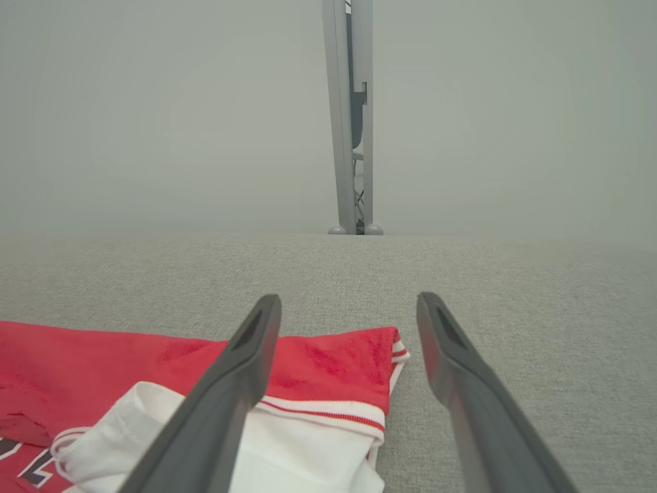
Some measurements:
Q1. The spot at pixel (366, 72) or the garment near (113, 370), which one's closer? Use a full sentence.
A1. Of the garment near (113, 370) and the spot at pixel (366, 72), the shallower in depth is the garment near (113, 370).

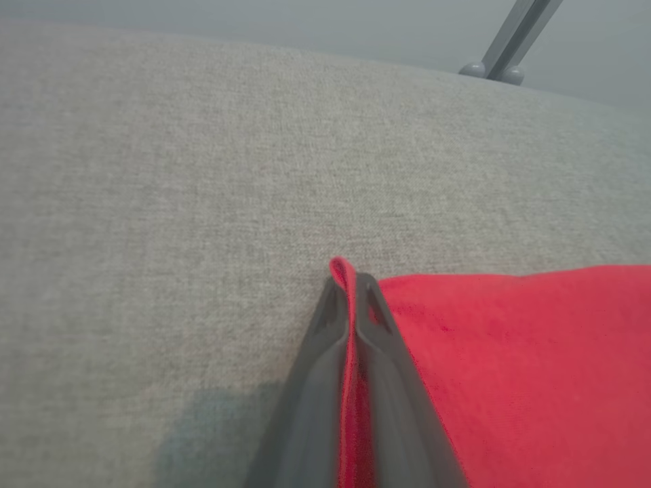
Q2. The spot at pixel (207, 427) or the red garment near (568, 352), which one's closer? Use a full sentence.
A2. Of the red garment near (568, 352) and the spot at pixel (207, 427), the shallower in depth is the spot at pixel (207, 427).

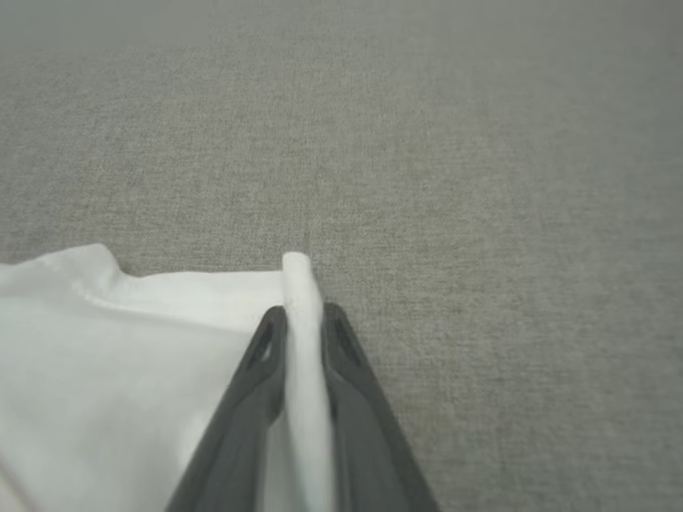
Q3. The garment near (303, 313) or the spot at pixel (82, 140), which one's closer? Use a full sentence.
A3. Of the spot at pixel (82, 140) and the garment near (303, 313), the shallower in depth is the garment near (303, 313).

